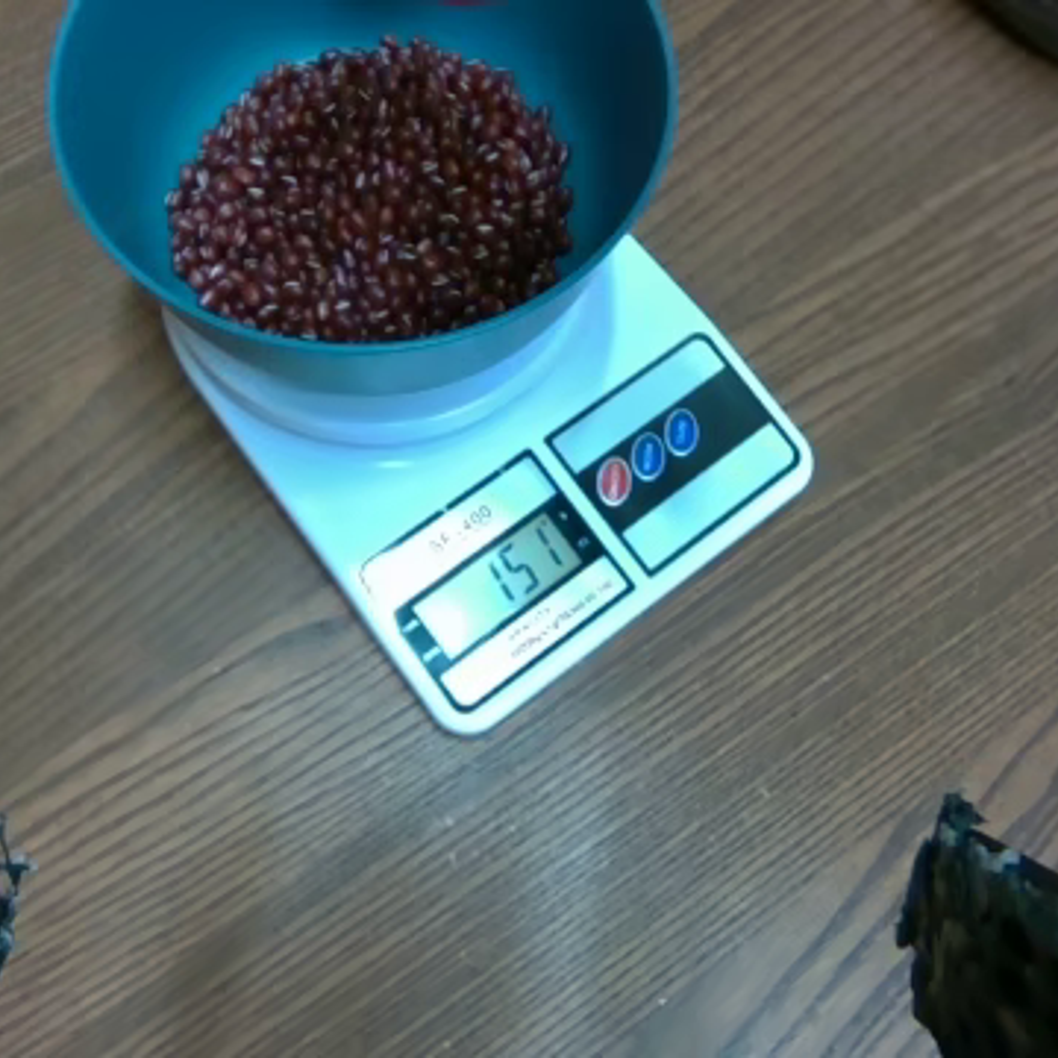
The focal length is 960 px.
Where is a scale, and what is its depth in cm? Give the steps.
Pixel: (509, 501)
Opposite edges: (305, 539), (665, 274)
Apparent span = sqrt((665 - 305)^2 + (539 - 274)^2) = 447 px
Physical span ≈ 15.1 cm
Distance = focal length * physical span / apparent span = 960 * 15.1 / 447 = 32.4 cm
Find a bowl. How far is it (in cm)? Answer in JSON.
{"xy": [157, 63], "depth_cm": 28.7}
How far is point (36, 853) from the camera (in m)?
0.286
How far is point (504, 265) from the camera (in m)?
0.296
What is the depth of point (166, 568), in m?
0.315
